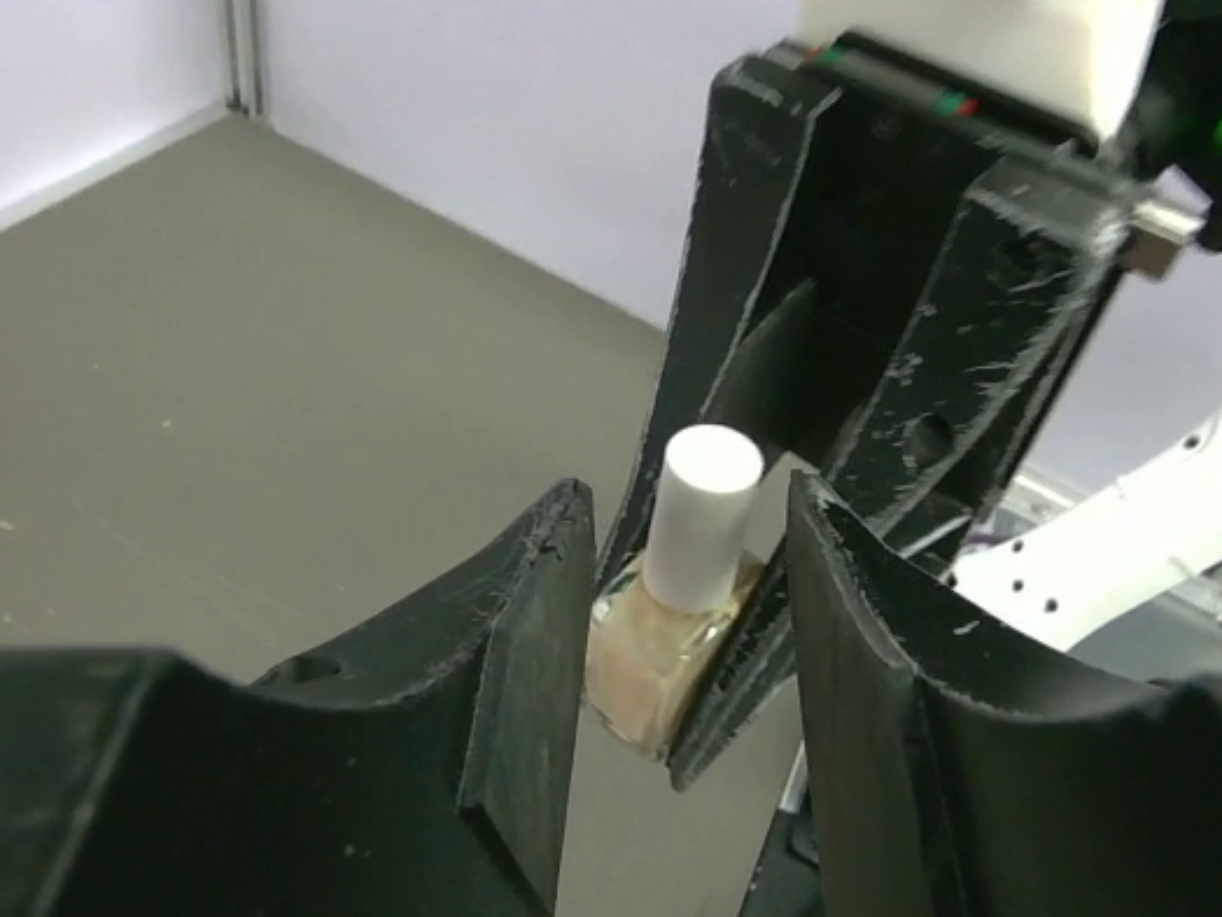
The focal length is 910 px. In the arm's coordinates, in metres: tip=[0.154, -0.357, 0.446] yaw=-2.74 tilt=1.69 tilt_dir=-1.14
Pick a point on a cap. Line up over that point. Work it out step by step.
Cap: at (705, 493)
Where the gripper would land: (687, 496)
Gap right in the picture ≈ 0.000 m
Gap up in the picture ≈ -0.007 m
Picture right, in the arm's axes = (cos(yaw), sin(yaw)) = (cos(-2.74), sin(-2.74)) = (-0.920, -0.391)
Picture up, in the arm's axes = (-sin(yaw), cos(yaw)) = (0.391, -0.920)
Move = gap right × picture right + gap up × picture up = 0.000 × (-0.920, -0.391) + (-0.007) × (0.391, -0.920) = (-0.003, 0.006) m
Target = tip + move = (0.154, -0.357) + (-0.003, 0.006) = (0.151, -0.351) m
Length of the move = √((-0.003)² + 0.006²) = 0.007 m
Already lined up (within 0.02 m)? 0.007 < 0.02, so yes
